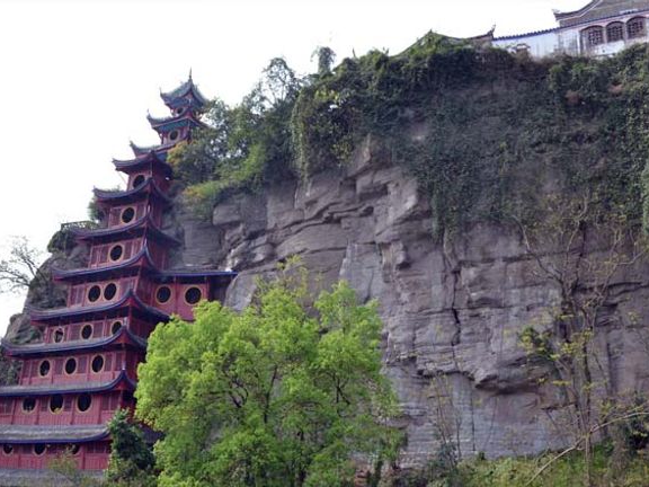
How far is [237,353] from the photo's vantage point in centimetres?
1803

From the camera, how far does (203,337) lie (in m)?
18.5

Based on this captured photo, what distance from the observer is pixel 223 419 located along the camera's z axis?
59.7 ft

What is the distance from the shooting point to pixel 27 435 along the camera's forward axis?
2783cm

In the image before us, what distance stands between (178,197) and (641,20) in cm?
2003

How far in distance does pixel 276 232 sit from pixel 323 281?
3576 mm

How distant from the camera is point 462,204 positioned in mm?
24690

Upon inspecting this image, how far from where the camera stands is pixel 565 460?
1978 cm

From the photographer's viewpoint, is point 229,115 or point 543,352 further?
point 229,115

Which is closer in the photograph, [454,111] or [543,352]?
[543,352]

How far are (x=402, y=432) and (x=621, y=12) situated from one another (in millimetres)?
16972

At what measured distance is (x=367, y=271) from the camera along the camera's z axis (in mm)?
26246

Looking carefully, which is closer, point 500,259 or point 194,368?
point 194,368

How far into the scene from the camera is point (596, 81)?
24987 millimetres

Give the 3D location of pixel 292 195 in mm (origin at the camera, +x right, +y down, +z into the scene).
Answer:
(-1243, -1852, 29757)

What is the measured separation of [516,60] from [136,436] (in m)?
17.5

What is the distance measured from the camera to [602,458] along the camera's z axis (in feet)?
64.4

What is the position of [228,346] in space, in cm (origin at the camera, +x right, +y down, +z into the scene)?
(-224, 239, 1786)

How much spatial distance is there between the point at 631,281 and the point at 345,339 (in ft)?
30.5

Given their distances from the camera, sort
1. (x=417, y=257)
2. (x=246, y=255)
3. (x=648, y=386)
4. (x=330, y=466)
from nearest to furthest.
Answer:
(x=330, y=466) < (x=648, y=386) < (x=417, y=257) < (x=246, y=255)

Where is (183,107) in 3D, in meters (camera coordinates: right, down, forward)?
(-7.19, -6.90, 39.07)

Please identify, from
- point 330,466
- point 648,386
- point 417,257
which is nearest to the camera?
point 330,466

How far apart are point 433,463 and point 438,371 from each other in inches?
130
